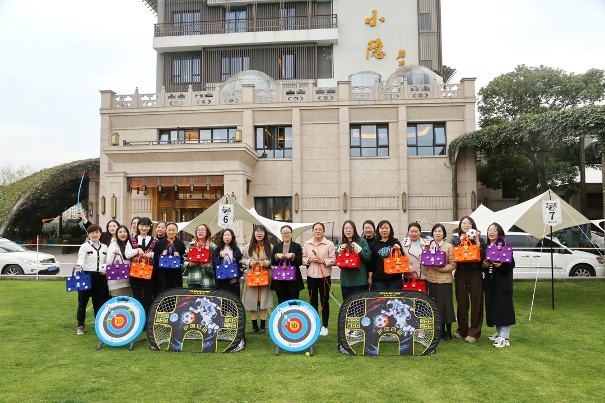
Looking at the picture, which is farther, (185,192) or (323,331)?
(185,192)

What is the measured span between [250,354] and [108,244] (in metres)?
3.36

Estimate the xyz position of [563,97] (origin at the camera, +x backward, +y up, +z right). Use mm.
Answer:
(-26328, 6846, 17087)

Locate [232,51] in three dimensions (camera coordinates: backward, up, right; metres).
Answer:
(-31.38, 11.75, -5.45)

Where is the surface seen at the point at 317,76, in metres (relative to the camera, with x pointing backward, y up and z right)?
(-31.33, 9.72, 1.20)

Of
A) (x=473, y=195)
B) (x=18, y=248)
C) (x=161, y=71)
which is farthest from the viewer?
(x=161, y=71)

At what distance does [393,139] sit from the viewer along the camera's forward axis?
22359 mm

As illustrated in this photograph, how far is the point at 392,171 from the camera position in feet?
72.8

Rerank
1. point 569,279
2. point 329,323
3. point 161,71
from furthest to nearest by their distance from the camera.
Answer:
point 161,71, point 569,279, point 329,323

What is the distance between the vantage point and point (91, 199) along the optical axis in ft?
88.2

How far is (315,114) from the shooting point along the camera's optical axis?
2264 cm

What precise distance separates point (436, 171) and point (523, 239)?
9194 mm

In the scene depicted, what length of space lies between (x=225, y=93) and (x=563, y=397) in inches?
856

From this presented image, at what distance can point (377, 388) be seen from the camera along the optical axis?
4418 mm

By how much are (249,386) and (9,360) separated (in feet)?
11.2

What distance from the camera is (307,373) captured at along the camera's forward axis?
4891 millimetres

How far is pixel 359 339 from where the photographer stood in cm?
562

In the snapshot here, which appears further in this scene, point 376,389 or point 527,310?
point 527,310

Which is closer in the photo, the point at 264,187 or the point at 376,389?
the point at 376,389

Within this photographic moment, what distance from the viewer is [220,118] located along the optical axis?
22.8 meters

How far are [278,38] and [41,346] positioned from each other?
93.5 feet

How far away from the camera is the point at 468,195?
854 inches

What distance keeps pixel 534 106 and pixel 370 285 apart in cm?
2610
